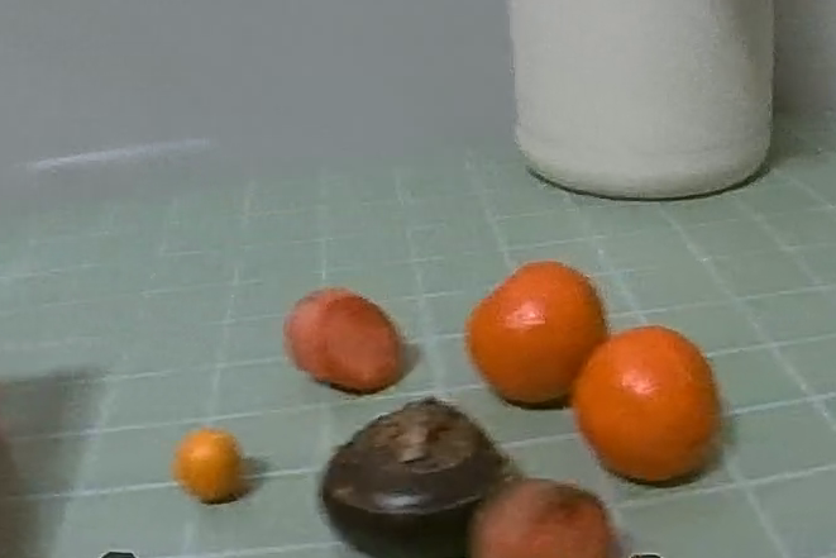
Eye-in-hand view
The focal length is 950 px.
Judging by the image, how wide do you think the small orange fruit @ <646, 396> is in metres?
Approx. 0.037 meters.

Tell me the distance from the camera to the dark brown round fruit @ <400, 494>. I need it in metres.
Approx. 0.217 meters.

